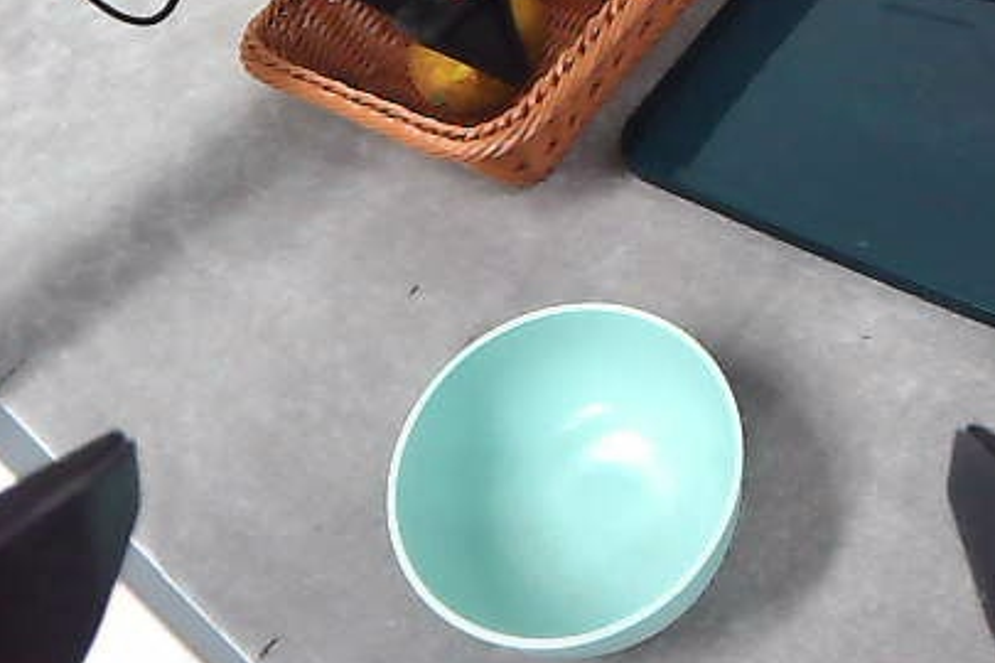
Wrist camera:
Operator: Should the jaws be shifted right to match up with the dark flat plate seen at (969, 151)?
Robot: Yes.
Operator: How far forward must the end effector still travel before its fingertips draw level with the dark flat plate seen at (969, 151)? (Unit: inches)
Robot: Projected onto the approach axis, the distance from the fingertips to the dark flat plate seen at (969, 151) comes to 12.7 in.
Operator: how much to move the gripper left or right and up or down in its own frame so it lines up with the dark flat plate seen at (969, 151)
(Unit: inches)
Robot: In the gripper's frame, pointing the fingers straight at the dark flat plate seen at (969, 151) calls for a shift of 6.8 in right and 2.9 in down.
